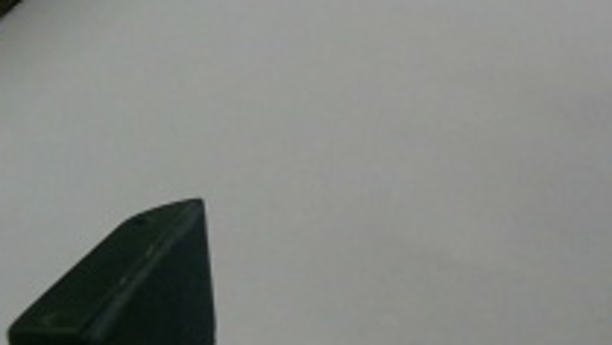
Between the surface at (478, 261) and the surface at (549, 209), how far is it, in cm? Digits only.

2.7

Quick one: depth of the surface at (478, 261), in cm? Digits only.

18.3

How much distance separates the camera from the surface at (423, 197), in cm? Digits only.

20.3

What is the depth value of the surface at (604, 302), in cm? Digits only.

16.3

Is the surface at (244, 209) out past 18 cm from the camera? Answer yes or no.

Yes

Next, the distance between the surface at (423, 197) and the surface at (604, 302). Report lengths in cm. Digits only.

6.5

